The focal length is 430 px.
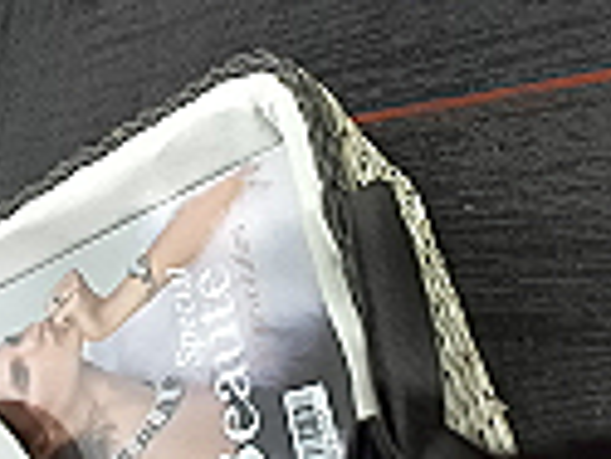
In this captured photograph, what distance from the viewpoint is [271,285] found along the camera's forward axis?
192 mm

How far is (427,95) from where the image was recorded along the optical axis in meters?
0.324

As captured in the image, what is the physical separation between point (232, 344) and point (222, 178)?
83 millimetres

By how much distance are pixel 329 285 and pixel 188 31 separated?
0.414m

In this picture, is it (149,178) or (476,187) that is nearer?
(149,178)

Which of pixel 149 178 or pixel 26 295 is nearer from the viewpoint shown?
pixel 149 178

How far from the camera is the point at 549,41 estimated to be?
29.1 cm

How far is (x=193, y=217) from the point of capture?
22.2cm

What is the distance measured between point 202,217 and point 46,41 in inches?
20.52

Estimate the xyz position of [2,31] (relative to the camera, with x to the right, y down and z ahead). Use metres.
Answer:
(-0.440, -0.288, 0.635)

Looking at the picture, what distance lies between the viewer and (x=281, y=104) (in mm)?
170

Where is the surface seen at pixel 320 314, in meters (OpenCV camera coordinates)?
(0.006, 0.036, 0.179)

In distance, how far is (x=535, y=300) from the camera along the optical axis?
0.262 metres

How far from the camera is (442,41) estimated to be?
328mm

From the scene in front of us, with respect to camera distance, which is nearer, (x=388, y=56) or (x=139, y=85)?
(x=388, y=56)

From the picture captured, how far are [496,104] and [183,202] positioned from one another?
0.225 meters

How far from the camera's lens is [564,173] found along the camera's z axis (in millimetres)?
270

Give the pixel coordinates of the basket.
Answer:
[442, 295]
